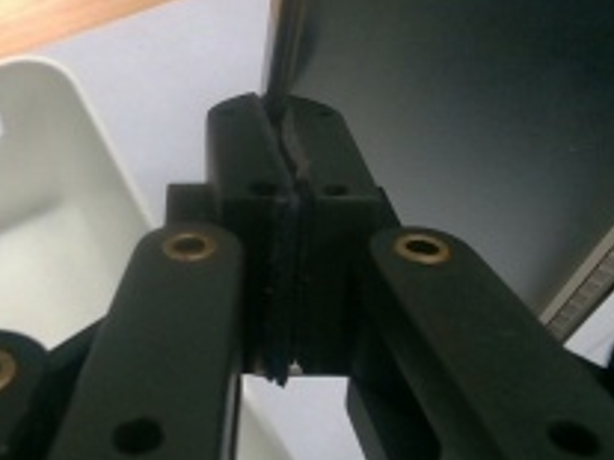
Question: What depth does the camera see the point at (508, 324) at?
Answer: 7 centimetres

Question: Can you tell how much farther the camera is from the point at (78, 4) than from the point at (455, 111)?
Answer: 26 centimetres

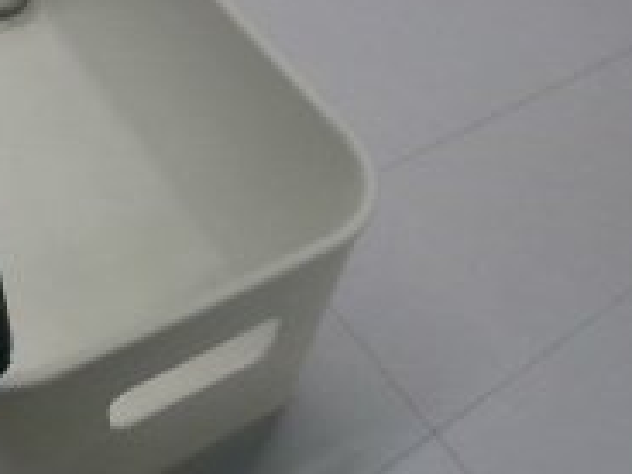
Question: What depth does the camera see the point at (269, 183) at?
Answer: 20 centimetres

Question: Can you tell how much farther the camera is from the point at (595, 56) than from the point at (561, 197)?
Answer: 6 centimetres

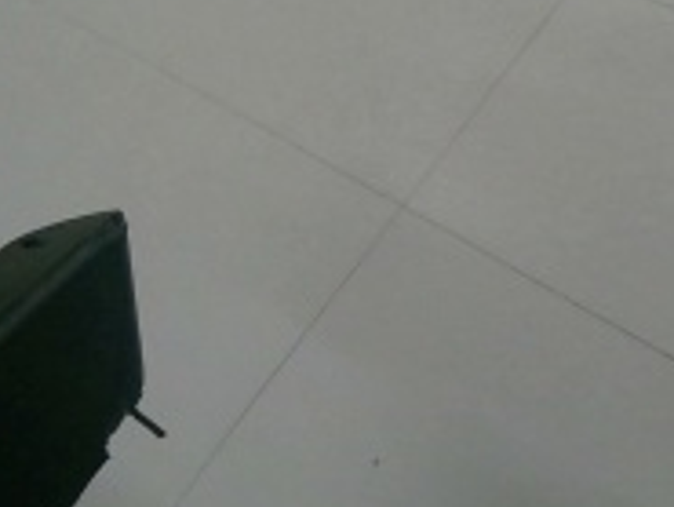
Question: What depth does the camera see the point at (16, 403) at?
Answer: 8 centimetres

Question: Can you tell how much farther the camera is from the point at (355, 71) than from the point at (366, 490)?
Answer: 5 centimetres

